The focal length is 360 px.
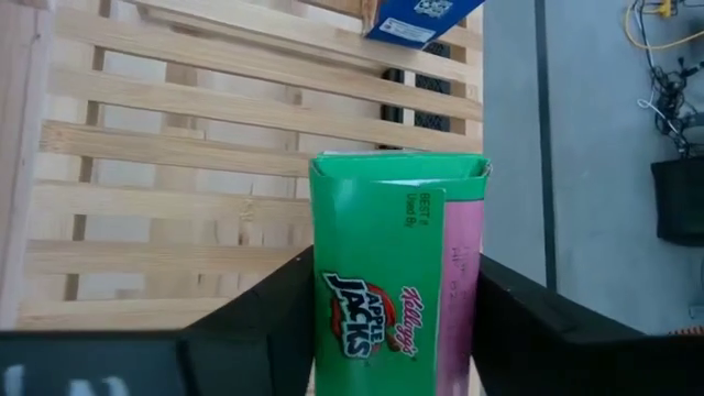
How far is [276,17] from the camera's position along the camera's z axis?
7.96 inches

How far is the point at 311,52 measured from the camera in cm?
22.0

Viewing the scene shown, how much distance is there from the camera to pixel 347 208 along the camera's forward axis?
0.077 metres

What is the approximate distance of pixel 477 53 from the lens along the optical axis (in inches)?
10.12

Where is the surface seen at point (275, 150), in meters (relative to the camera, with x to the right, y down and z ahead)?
(-0.045, -0.028, 0.198)

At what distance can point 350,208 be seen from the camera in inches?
3.02

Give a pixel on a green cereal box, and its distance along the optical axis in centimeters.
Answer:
(392, 287), 7.8 centimeters

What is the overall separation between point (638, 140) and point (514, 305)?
2413mm

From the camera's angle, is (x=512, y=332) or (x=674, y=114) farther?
(x=674, y=114)

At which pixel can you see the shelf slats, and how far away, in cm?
[165,149], 17.7 cm

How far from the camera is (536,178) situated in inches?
62.79

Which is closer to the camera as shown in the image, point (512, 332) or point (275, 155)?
point (512, 332)

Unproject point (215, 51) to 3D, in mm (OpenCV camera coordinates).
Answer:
(-76, -80, 189)

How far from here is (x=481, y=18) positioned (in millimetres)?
258

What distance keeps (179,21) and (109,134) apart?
73 mm

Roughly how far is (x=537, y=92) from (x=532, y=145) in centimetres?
27.3

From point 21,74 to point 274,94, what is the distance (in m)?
0.255

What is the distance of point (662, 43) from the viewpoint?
210.0 cm

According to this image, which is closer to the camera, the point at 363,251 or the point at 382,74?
the point at 363,251
